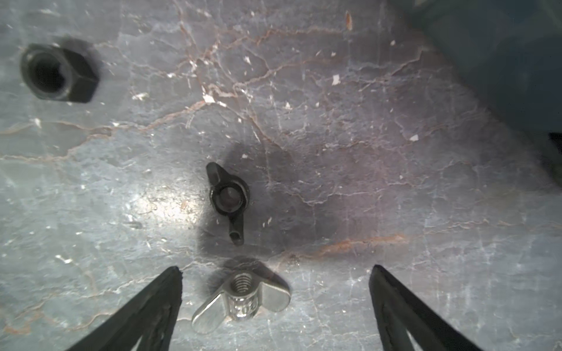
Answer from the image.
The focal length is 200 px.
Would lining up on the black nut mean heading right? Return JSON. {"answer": false}
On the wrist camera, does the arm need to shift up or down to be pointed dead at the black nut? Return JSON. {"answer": "up"}
